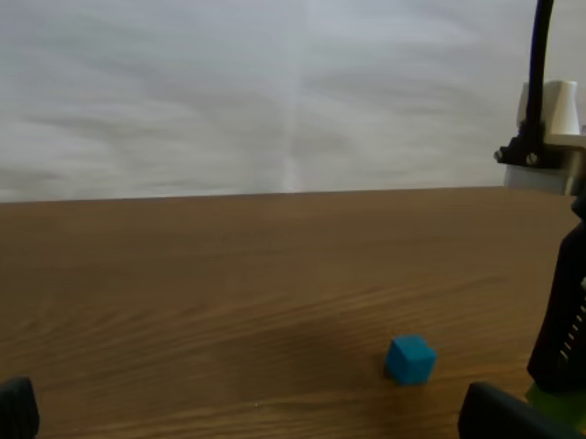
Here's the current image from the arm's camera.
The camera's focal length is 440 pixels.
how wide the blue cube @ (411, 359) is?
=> I'd say 36 millimetres.
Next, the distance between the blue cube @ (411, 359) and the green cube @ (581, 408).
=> Best guess: 128 millimetres.
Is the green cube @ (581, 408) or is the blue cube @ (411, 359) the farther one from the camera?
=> The blue cube is more distant.
